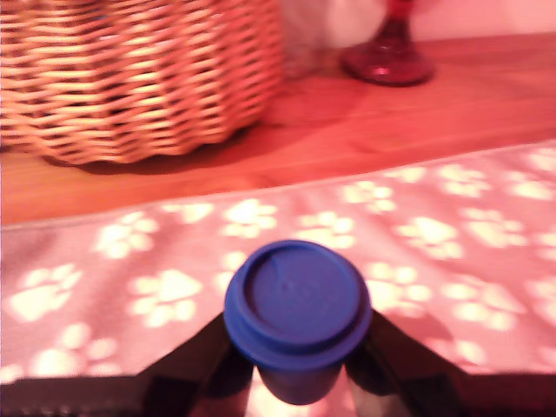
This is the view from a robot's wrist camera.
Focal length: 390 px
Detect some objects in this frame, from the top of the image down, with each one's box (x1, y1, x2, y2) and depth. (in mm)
- wicker basket: [1, 0, 282, 164], 200 mm
- red glass candle holder: [341, 0, 434, 86], 378 mm

